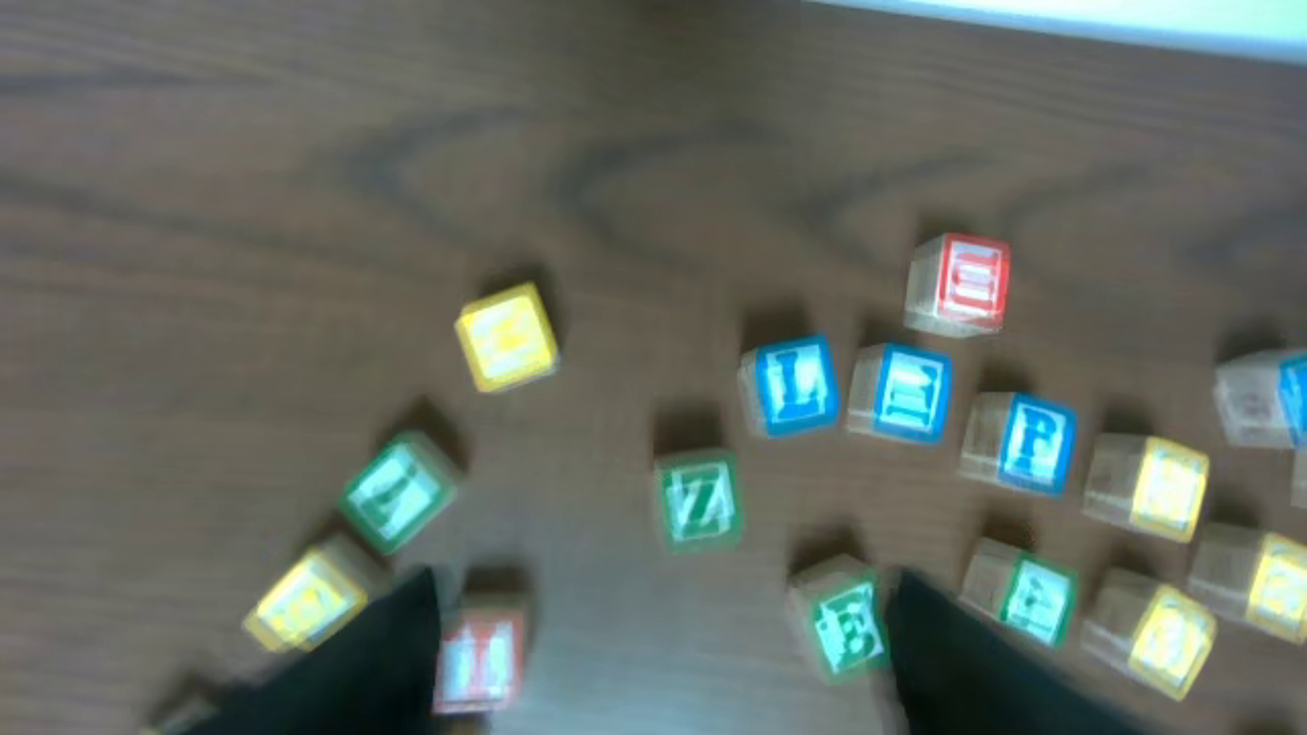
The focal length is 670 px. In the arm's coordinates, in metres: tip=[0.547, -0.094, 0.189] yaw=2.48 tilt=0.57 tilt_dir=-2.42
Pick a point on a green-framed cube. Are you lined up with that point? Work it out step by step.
Green-framed cube: pixel (401, 491)
Spot straight below the gripper: (602, 492)
Gap right in the picture ≈ -0.077 m
Gap up in the picture ≈ 0.003 m
Picture right, in the arm's axes = (cos(yaw), sin(yaw)) = (cos(2.48), sin(2.48)) = (-0.789, 0.614)
Picture up, in the arm's axes = (-sin(yaw), cos(yaw)) = (-0.614, -0.789)
Move = gap right * picture right + gap up * picture up = -0.077 * (-0.789, 0.614) + 0.003 * (-0.614, -0.789) = (0.059, -0.050) m
Target = tip + move = (0.547, -0.094) + (0.059, -0.050) = (0.606, -0.144) m
Length of the move = sqrt(0.059^2 + (-0.050)^2) = 0.077 m
Lined up (within 0.02 m)? 0.077 >= 0.02, so no
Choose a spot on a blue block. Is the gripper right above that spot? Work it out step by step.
Blue block: pixel (1036, 448)
Spot straight below the gripper: (602, 492)
Gap right in the picture ≈ 0.178 m
Gap up in the picture ≈ 0.021 m
Picture right, in the arm's axes = (cos(yaw), sin(yaw)) = (cos(2.48), sin(2.48)) = (-0.789, 0.614)
Picture up, in the arm's axes = (-sin(yaw), cos(yaw)) = (-0.614, -0.789)
Move = gap right * picture right + gap up * picture up = 0.178 * (-0.789, 0.614) + 0.021 * (-0.614, -0.789) = (-0.153, 0.093) m
Target = tip + move = (0.547, -0.094) + (-0.153, 0.093) = (0.394, -0.001) m
Length of the move = sqrt((-0.153)^2 + 0.093^2) = 0.179 m
Lined up (within 0.02 m)? 0.179 >= 0.02, so no
